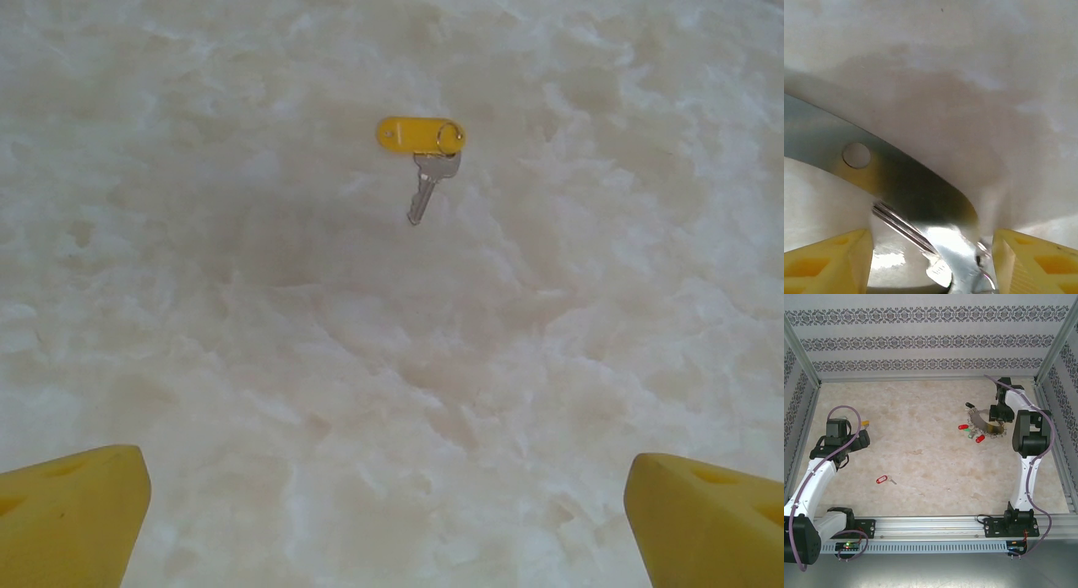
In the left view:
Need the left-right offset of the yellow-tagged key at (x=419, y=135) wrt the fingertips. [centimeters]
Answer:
right 1.7
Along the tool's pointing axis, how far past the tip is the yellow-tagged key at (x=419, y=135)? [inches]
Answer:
8.2
